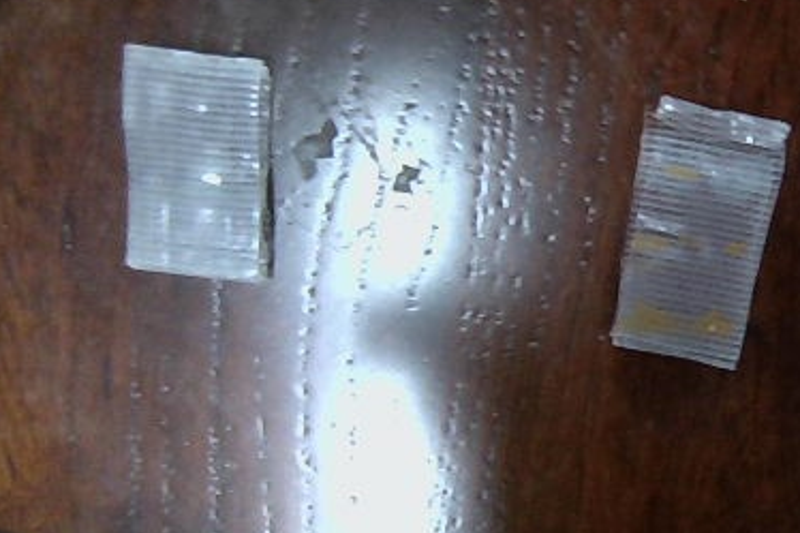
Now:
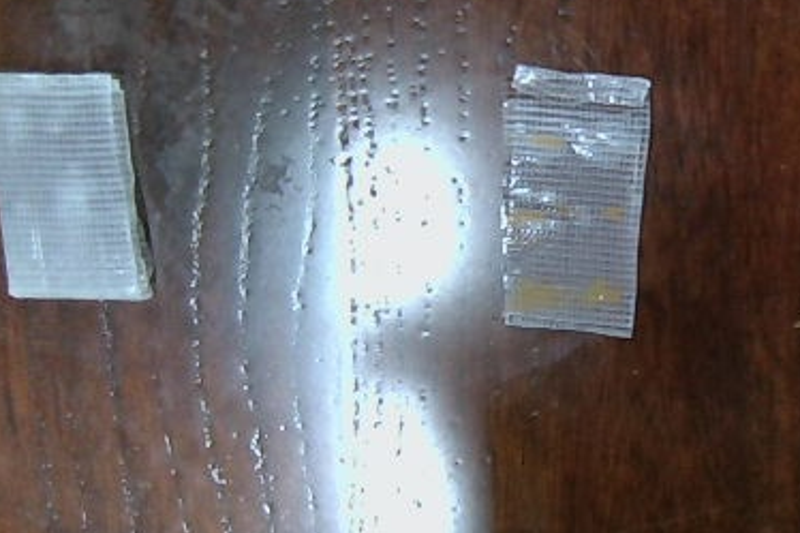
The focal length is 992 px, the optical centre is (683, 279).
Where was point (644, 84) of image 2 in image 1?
[784, 128]
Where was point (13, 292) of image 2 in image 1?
[131, 262]
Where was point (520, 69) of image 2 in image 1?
[665, 101]
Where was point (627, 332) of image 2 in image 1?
[732, 364]
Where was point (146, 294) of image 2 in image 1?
[264, 278]
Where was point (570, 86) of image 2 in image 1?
[711, 122]
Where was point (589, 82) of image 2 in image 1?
[730, 120]
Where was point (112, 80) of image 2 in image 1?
[262, 66]
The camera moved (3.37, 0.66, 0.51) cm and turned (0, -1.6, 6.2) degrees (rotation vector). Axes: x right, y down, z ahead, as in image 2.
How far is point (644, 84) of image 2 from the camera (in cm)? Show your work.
Match in image 1: (784, 128)
Lens distortion: small
Corrected for the turn = (784, 128) rotated by (0, 1.6, -6.2) degrees = (795, 116)
Parallax in x = 795 − 644 = 151 px
Pixels from centre = 795 − 683 = 112 px
Depth = (focal length × move right − pixels from centre × move ahead) ÷ parallax = (992 × 3.37 − 112 × 0.51) ÷ 151 = (3343.04 − 57.12) ÷ 151 = 3285.92 ÷ 151 = 21.8 cm
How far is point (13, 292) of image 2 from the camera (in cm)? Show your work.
Match in image 1: (131, 262)
Lens distortion: small
Corrected for the turn = (131, 262) rotated by (0, 1.6, -6.2) degrees = (168, 320)
Parallax in x = 168 − 13 = 155 px
Pixels from centre = 168 − 683 = -515 px
Depth = (focal length × move right − pixels from centre × move ahead) ÷ parallax = (992 × 3.37 − (-515) × 0.51) ÷ 155 = (3343.04 − (-262.65)) ÷ 155 = 3605.69 ÷ 155 = 23.3 cm
